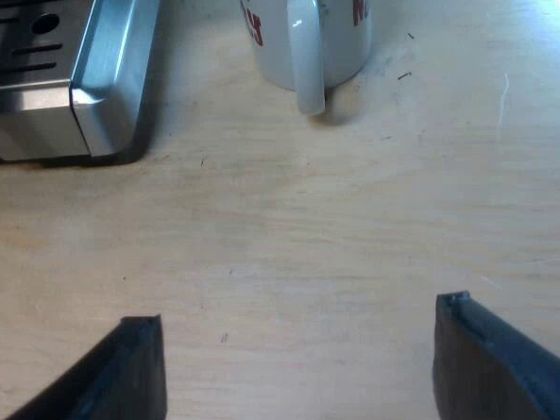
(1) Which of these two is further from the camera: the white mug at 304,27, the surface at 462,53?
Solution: surface at 462,53
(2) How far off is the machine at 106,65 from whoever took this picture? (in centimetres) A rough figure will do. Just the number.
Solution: 34
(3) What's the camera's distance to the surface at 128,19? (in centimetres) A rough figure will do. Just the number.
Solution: 37
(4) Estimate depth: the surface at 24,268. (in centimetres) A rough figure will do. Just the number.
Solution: 34
